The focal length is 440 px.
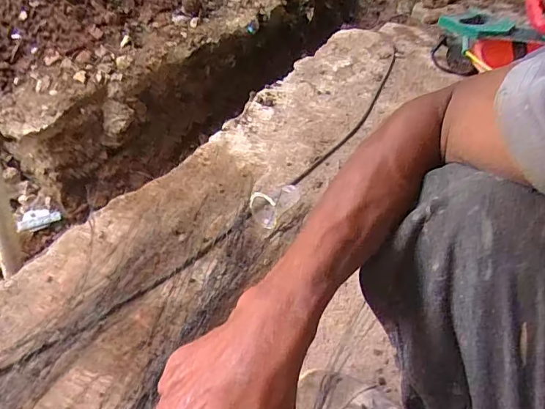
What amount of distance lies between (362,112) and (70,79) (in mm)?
763

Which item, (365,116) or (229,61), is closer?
(365,116)

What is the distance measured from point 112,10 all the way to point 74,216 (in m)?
0.64

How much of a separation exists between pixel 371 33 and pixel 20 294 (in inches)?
47.26

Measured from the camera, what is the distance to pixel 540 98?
9.50 inches

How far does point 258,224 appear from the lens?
33.14 inches

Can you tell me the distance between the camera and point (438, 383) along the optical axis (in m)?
0.32

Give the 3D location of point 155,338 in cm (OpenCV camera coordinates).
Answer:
(-18.2, 20.8, 68.7)

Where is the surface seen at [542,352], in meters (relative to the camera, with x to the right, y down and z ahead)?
(0.166, 0.091, 0.272)

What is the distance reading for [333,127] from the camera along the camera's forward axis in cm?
106.3

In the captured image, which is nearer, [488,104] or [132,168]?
[488,104]

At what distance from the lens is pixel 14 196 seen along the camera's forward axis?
113.9 cm

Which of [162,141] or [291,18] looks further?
[291,18]

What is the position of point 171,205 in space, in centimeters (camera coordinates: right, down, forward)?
(-20.3, 0.2, 88.9)

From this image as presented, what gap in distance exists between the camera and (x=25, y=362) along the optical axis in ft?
2.15

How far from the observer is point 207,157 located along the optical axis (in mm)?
989

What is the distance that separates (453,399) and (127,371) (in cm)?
48.8

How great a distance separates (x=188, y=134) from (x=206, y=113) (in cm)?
10.8

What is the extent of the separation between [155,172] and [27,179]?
1.127 feet

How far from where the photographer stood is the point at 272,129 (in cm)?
105.9

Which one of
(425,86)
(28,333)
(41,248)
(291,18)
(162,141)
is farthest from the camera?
(291,18)

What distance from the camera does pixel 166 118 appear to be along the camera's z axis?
4.494 feet

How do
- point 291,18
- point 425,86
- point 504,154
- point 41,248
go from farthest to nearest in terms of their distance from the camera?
1. point 291,18
2. point 425,86
3. point 41,248
4. point 504,154
